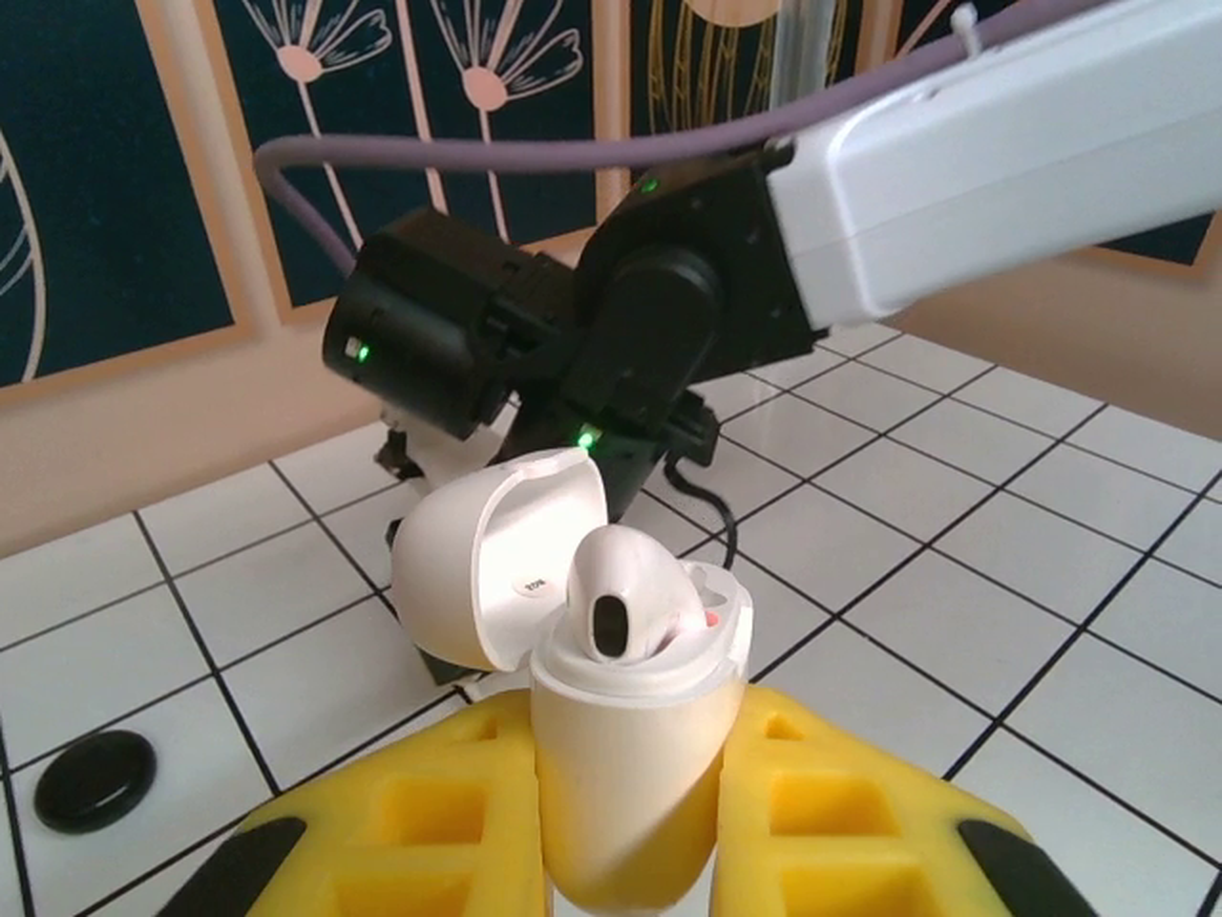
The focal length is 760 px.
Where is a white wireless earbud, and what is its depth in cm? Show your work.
Location: (634, 597)
Edge pixels: (591, 534), (657, 650)
Apparent size = √((657 - 591)² + (650 - 534)²) = 133 px
Real size ≈ 1.3 cm
Distance from the camera = focal length × real size / apparent size = 760 × 1.3 / 133 = 7.4 cm
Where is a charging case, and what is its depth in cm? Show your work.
Location: (485, 549)
Edge pixels: (435, 656), (539, 453)
Apparent size = √((539 - 435)² + (656 - 453)²) = 228 px
Real size ≈ 2.5 cm
Distance from the camera = focal length × real size / apparent size = 760 × 2.5 / 228 = 8.3 cm
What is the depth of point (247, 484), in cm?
57.6
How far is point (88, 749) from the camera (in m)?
0.364
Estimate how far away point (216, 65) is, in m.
0.481
